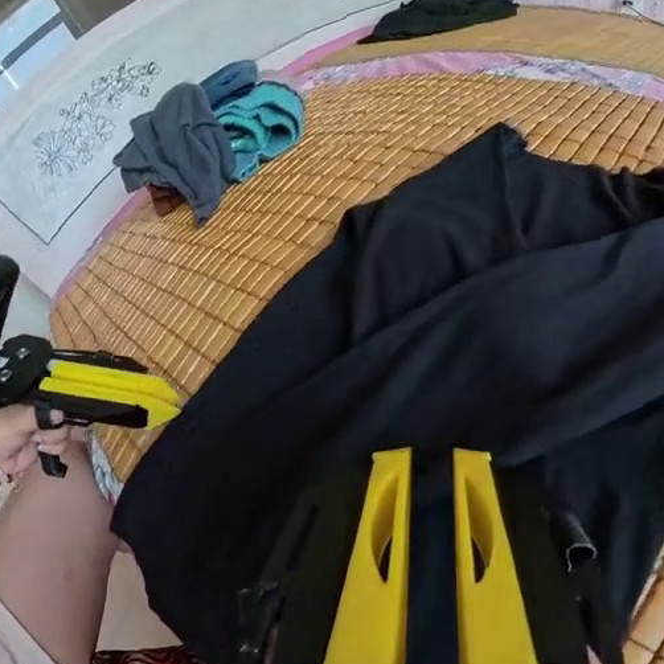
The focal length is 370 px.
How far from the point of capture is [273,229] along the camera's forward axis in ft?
1.448

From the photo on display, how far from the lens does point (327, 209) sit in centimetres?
41.8

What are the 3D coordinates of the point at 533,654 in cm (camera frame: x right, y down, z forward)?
(3.2, 5.4, 3.9)

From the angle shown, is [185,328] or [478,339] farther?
[185,328]

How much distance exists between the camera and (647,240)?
205mm

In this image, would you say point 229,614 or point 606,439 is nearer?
point 606,439

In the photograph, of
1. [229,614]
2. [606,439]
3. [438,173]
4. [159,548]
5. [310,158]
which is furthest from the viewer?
[310,158]

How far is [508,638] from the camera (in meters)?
0.044

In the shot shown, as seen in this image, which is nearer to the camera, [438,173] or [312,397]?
[312,397]

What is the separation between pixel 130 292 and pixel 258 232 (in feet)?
0.800

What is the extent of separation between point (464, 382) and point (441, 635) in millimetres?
140

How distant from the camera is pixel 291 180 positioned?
49.9 cm

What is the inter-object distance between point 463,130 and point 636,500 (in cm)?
45.3

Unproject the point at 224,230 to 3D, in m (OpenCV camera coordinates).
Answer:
(-0.146, -0.138, 0.505)

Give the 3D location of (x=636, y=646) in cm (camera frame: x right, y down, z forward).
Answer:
(14.2, 14.2, 8.8)

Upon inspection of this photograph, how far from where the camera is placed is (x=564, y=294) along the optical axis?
0.202 metres

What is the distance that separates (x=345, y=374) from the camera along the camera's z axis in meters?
0.245

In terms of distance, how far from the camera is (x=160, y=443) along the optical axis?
1.008 ft

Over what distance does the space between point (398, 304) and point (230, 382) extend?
0.486 ft

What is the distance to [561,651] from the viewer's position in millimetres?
38

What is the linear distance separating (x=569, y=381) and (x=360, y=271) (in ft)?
0.540

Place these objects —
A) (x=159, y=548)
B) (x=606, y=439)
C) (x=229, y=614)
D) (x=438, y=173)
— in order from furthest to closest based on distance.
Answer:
(x=438, y=173), (x=159, y=548), (x=229, y=614), (x=606, y=439)

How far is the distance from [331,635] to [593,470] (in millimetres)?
161
